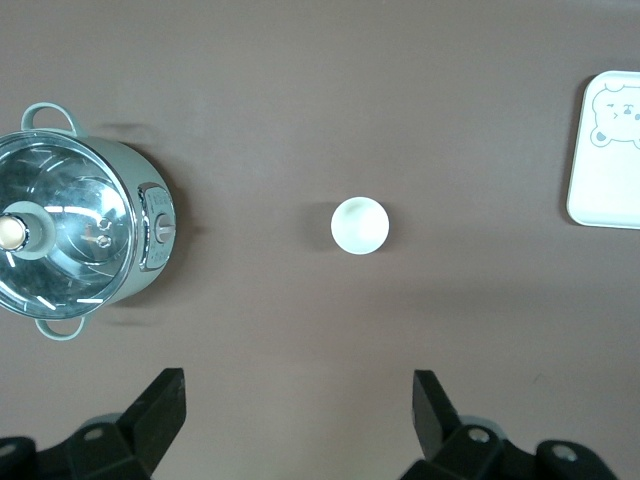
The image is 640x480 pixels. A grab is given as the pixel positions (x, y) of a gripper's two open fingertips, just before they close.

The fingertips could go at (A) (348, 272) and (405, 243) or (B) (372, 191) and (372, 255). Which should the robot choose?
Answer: B

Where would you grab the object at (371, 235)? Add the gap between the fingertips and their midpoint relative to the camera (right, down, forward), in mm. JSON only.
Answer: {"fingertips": [[330, 238], [386, 208]], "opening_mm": 90, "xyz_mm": [50, -30, 554]}

